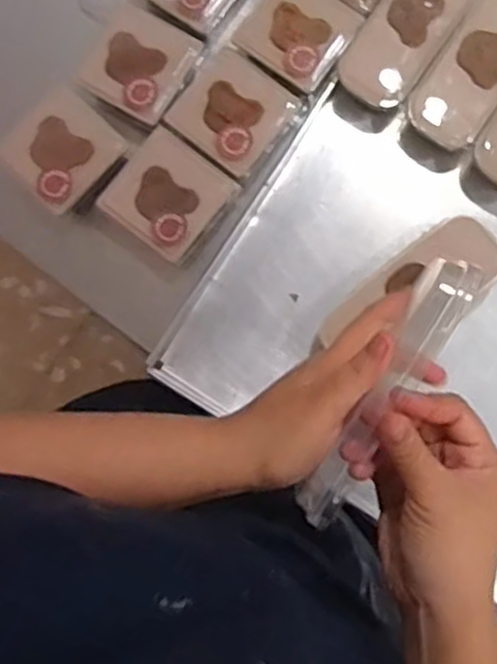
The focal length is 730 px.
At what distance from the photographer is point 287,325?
61.4 centimetres

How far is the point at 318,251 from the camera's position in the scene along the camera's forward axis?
0.61m

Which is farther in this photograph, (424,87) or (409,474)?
(424,87)

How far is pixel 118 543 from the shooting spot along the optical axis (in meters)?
0.27

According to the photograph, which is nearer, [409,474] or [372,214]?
[409,474]

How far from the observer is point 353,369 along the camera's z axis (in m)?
0.38

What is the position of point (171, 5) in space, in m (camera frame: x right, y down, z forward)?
(-0.066, -0.279, 0.598)

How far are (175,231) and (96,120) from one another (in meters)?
0.12

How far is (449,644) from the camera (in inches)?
14.73

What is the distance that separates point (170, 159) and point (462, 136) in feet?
0.79

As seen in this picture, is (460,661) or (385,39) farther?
(385,39)

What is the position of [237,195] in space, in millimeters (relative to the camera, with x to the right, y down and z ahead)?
(-8, -115, 601)

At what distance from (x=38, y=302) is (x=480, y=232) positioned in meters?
0.98

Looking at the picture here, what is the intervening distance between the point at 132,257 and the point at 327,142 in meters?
0.19

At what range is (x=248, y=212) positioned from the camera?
613 mm

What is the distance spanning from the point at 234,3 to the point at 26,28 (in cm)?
19.0

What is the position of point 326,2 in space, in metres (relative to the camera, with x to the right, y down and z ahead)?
(0.065, -0.279, 0.582)

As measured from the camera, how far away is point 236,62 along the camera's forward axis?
0.59 meters

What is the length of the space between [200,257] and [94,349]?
0.76m

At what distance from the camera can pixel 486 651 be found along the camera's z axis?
0.37m

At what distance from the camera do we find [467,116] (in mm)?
569
